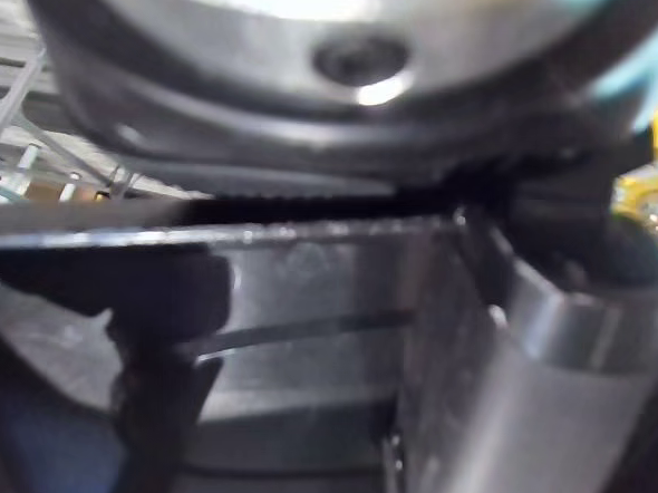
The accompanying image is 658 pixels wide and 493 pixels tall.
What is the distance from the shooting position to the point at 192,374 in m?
0.113

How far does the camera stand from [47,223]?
6.6cm

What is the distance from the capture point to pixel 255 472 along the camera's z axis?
4.36 inches

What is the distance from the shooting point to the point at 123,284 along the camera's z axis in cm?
8.2

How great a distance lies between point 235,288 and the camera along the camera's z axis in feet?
0.298

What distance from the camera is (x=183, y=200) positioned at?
6.6cm

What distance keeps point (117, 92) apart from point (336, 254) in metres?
0.052

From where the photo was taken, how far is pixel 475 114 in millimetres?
46

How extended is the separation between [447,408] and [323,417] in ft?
0.202

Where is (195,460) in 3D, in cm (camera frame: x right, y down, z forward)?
(-4.5, 7.2, 11.1)

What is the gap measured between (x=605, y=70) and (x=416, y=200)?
1.15 inches

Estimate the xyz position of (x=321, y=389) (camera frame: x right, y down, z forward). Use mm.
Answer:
(-2, 46, 103)

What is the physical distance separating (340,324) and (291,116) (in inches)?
2.39

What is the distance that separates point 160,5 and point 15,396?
129 millimetres

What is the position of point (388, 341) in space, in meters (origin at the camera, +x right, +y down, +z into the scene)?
(0.017, 0.027, 0.091)

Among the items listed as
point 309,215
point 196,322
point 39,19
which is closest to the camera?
point 39,19

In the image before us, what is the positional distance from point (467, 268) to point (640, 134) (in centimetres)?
3.4

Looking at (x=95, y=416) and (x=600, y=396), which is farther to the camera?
(x=95, y=416)

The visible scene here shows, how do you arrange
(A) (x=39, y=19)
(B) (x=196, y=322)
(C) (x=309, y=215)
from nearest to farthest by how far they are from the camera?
(A) (x=39, y=19) < (C) (x=309, y=215) < (B) (x=196, y=322)

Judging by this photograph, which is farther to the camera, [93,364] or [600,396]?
[93,364]

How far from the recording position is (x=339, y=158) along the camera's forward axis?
0.165 feet

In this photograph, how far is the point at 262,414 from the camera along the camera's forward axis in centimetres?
11.1

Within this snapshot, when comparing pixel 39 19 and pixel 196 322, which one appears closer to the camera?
pixel 39 19
